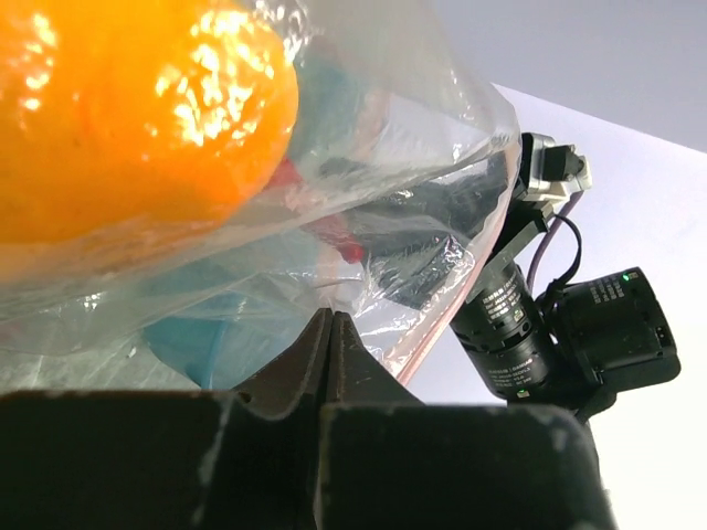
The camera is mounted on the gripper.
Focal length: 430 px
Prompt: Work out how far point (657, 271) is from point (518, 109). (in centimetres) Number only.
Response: 39.1

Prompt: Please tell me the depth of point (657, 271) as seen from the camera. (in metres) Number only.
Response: 0.761

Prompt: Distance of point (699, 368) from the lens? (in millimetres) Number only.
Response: 712

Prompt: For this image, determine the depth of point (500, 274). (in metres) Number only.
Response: 0.271

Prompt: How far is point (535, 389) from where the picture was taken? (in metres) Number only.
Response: 0.293

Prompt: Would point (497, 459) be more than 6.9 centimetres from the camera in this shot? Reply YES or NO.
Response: NO

